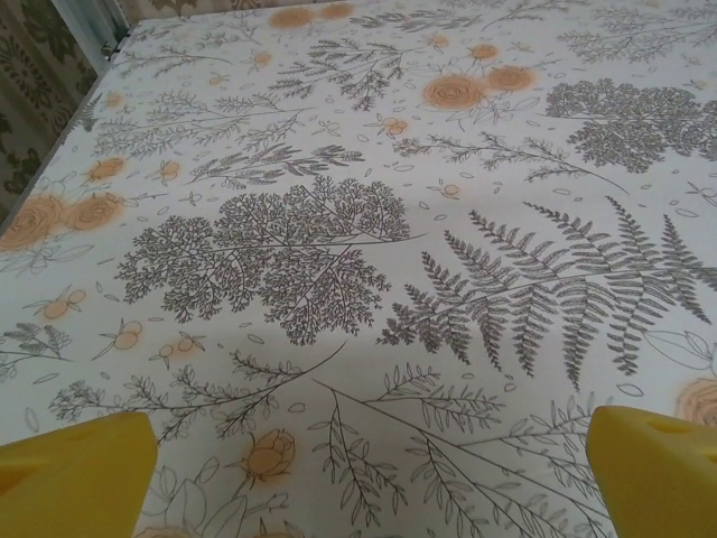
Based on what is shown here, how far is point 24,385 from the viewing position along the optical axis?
0.20 metres

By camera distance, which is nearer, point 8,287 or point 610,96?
point 8,287

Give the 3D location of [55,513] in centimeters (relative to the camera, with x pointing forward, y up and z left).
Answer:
(6.7, -3.8, 4.7)

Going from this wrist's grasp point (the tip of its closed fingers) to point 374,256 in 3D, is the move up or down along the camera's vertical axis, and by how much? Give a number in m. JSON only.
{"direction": "up", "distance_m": 0.041}

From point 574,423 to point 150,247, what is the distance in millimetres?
222

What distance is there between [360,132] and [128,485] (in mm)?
238

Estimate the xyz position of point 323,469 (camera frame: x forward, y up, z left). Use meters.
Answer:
(0.165, -0.076, 0.015)

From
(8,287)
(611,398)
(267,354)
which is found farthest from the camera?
(8,287)

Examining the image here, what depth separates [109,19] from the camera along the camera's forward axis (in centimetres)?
43.1

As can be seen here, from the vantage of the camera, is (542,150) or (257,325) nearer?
(257,325)

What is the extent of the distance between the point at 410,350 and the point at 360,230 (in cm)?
7.4

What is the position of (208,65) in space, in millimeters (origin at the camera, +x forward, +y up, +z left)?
(348, 164, 123)

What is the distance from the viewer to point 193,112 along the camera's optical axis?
0.31 meters

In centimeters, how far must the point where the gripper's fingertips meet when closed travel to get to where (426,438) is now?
8.3

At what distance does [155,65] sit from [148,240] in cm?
19.6

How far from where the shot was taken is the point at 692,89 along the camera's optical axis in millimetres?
275

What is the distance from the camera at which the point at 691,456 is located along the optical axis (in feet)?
0.23

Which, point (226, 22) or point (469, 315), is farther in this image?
point (226, 22)

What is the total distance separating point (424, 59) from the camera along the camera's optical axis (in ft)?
1.06

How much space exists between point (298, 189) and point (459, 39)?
0.627 feet

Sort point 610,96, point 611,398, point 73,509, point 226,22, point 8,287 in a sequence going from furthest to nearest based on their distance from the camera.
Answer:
1. point 226,22
2. point 610,96
3. point 8,287
4. point 611,398
5. point 73,509

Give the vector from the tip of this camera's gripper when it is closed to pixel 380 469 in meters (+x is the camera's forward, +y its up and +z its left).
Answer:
(0.069, -0.040, -0.005)

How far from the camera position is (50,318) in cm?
21.7

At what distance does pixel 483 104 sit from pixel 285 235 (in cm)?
15.9

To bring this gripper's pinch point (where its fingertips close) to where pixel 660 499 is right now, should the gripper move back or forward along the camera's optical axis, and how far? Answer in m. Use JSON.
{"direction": "back", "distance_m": 0.021}

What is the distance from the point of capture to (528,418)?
0.553 ft

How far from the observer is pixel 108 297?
0.22 metres
